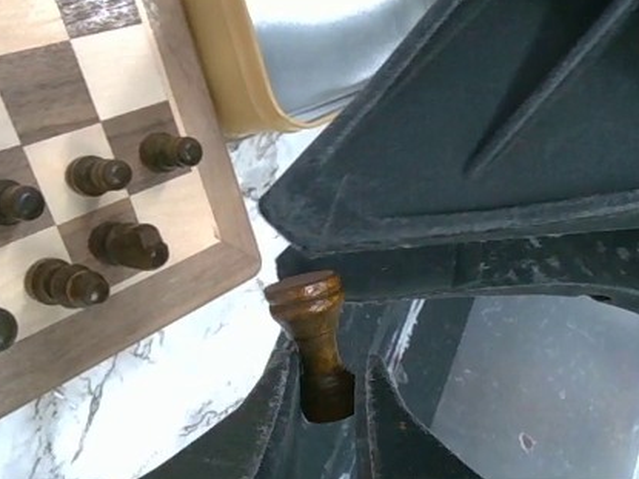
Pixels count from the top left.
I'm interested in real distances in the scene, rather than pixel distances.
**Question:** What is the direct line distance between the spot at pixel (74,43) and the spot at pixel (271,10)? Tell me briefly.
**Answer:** Estimated: 0.116 metres.

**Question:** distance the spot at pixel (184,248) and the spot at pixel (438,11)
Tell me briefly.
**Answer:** Around 0.192 metres, point to point.

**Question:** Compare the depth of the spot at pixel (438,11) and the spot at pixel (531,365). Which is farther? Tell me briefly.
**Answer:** the spot at pixel (531,365)

